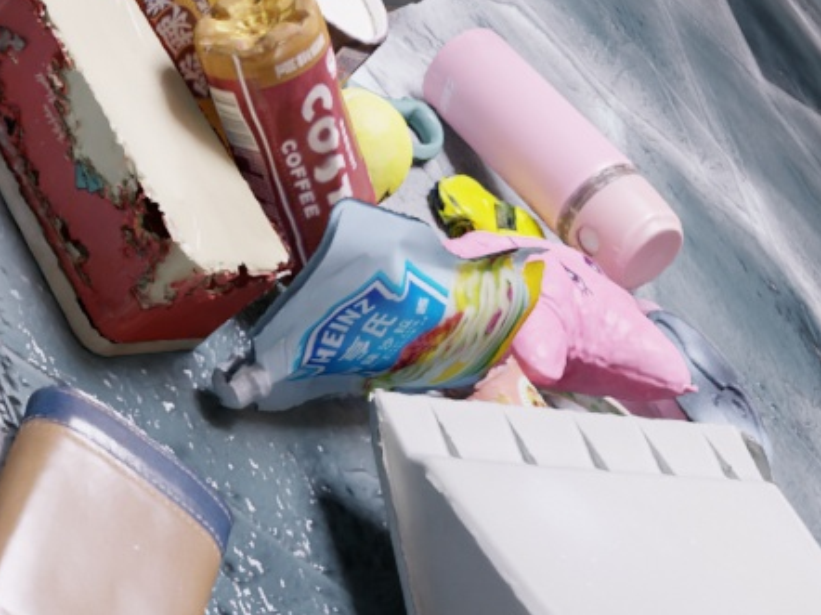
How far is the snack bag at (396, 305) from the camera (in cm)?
76.7
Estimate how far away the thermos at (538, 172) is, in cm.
108.7
